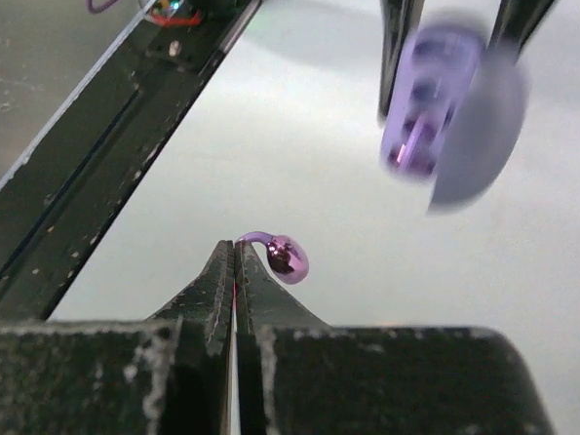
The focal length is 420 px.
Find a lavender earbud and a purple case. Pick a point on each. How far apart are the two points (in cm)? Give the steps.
Lavender earbud: pixel (289, 263), depth ≈ 14.3 cm
Purple case: pixel (444, 47), depth ≈ 14.7 cm
Offset in the image plane ≈ 9.4 cm
Depth offset = 14.7 - 14.3 = 0.4 cm
Straight-line distance = sqrt(offset in the image plane^2 + depth offset^2) = sqrt(9.4^2 + 0.4^2) = 9.4 cm
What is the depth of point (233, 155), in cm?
41.4
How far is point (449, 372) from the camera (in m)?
0.032
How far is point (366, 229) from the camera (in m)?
0.369
